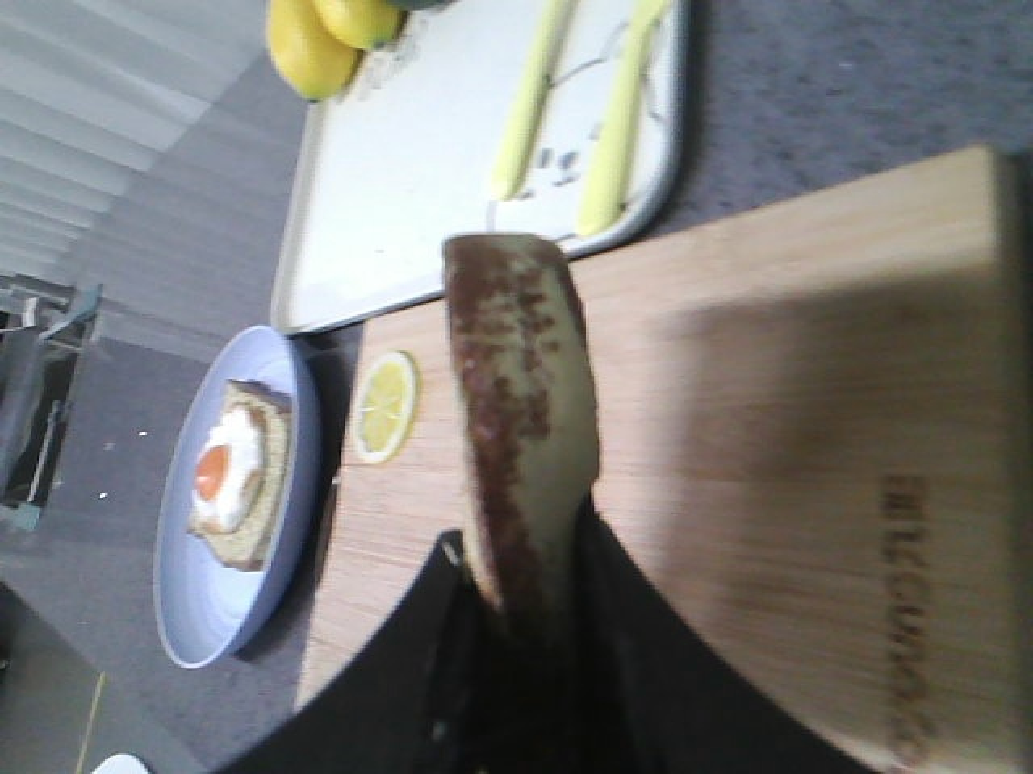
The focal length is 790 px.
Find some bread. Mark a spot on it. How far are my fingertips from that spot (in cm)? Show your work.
Where the fingertips would meet: at (531, 586), depth ≈ 11.7 cm
Bread: at (522, 370), depth ≈ 10.2 cm
Ahead = object depth - fingertip depth = 10.2 - 11.7 = -1.5 cm
Right of the fingertips ≈ -0.2 cm
Down from the fingertips ≈ -3.2 cm
Total distance = √(ahead² + right² + down²) = √((-1.5)² + (-0.2)² + (-3.2)²) = 3.5 cm
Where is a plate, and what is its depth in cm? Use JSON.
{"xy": [213, 605], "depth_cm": 54.3}
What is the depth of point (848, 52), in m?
0.267
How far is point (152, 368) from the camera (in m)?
0.843
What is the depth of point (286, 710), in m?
0.438
